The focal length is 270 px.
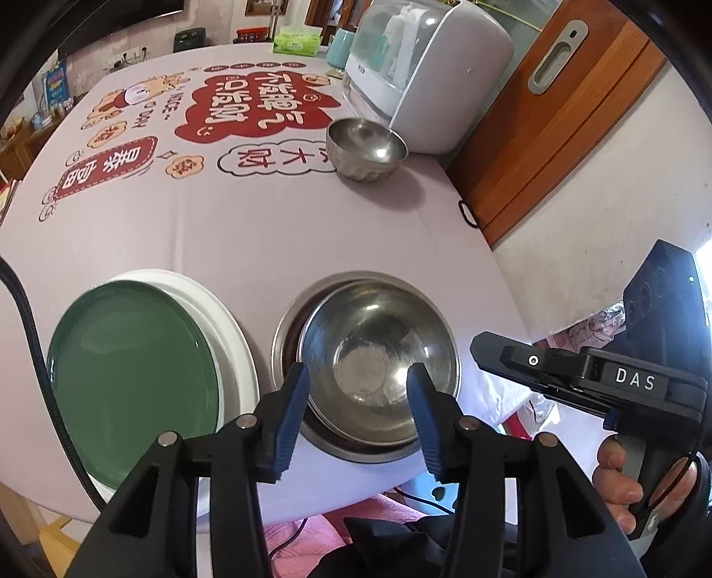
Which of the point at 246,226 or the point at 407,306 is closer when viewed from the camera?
the point at 407,306

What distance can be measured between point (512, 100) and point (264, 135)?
382 mm

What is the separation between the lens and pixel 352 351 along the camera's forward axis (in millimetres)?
198

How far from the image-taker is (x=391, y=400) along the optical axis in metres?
0.191

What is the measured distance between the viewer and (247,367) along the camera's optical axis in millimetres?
202

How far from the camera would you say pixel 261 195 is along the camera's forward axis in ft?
0.970

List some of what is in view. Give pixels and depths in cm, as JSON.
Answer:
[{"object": "small steel bowl", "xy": [367, 149], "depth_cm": 33.4}, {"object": "wooden door", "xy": [556, 134], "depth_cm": 22.1}, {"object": "white appliance", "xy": [427, 76], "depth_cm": 25.4}, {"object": "wider steel bowl", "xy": [285, 329], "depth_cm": 19.0}, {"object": "green plate", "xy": [134, 383], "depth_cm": 16.2}, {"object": "white plate", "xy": [225, 320], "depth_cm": 21.0}]

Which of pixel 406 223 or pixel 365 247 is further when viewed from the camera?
pixel 406 223

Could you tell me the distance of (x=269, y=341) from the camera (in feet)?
0.767

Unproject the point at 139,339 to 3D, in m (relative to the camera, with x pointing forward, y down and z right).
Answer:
(0.174, 0.031, -0.178)

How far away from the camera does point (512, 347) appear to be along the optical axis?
0.126 m

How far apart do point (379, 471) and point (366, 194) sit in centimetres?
32.0

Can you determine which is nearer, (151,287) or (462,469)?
(462,469)

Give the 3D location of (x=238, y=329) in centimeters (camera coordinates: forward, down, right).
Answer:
(21.1, 2.2, -9.5)

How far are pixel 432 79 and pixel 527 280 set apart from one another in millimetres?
304

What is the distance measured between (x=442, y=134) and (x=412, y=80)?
4.76 inches

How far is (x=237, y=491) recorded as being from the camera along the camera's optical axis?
50mm

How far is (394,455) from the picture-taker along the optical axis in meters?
0.175
